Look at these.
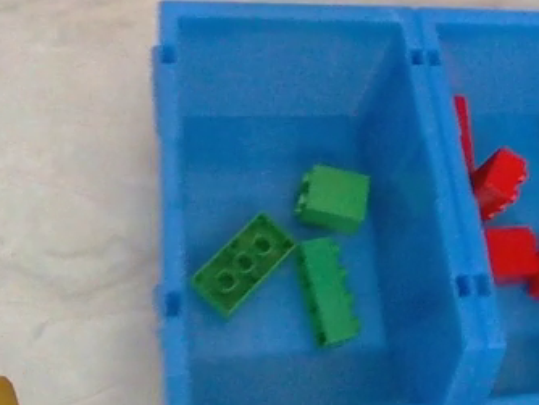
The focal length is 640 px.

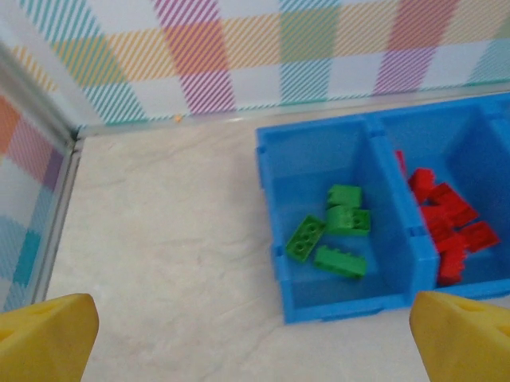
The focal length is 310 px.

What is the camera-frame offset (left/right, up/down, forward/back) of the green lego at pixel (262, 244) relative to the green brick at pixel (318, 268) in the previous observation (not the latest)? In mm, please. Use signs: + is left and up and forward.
[+35, +13, +16]
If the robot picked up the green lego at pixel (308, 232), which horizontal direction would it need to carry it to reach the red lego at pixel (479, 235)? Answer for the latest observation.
right
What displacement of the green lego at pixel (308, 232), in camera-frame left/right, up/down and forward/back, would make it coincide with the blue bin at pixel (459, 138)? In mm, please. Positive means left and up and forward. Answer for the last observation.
[-224, +134, +19]
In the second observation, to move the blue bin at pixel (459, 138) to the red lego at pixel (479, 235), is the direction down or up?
down
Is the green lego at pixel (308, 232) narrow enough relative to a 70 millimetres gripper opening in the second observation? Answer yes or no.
yes
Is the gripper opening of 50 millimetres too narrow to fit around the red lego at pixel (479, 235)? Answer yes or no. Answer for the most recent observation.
no
